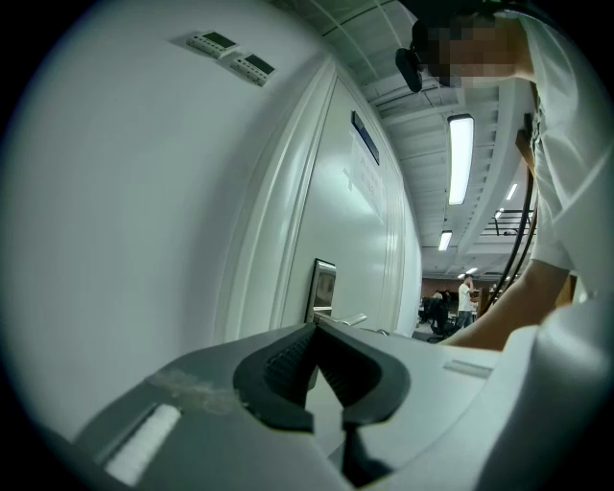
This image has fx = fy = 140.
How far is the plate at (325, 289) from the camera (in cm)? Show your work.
True size ≈ 11.0 cm
Edges: (318, 313), (327, 263)
Size in pixels = sqrt((327 - 318)^2 + (313 - 263)^2) = 51 px
Distance from the camera = focal length * true size / size in pixels = 140 * 11.0 / 51 = 30.2 cm
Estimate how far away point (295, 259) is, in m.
0.263
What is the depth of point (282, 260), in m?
0.234
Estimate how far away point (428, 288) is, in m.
4.026
